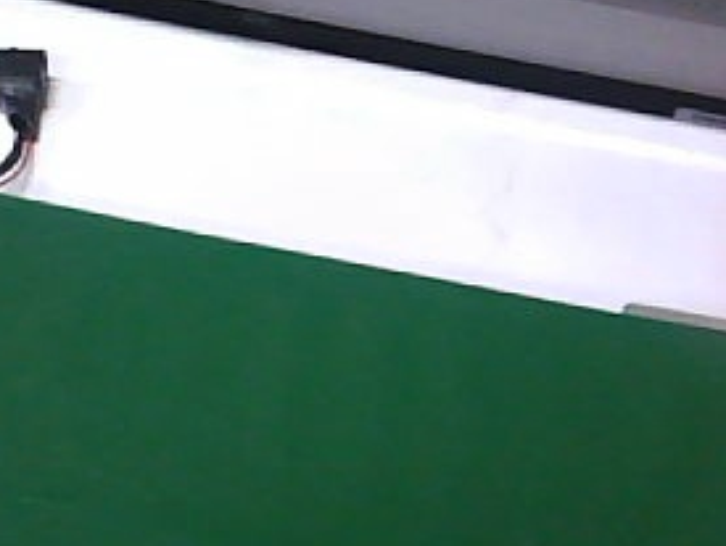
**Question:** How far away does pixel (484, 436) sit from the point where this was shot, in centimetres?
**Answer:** 34.1 centimetres

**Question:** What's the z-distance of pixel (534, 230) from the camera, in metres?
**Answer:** 0.490 metres

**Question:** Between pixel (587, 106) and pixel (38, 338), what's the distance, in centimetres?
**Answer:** 27.7 centimetres

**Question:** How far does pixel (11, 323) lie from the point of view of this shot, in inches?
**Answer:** 13.7 inches

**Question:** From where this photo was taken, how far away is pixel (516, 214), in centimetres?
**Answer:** 49.4 centimetres

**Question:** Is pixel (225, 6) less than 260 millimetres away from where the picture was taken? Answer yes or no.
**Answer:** no

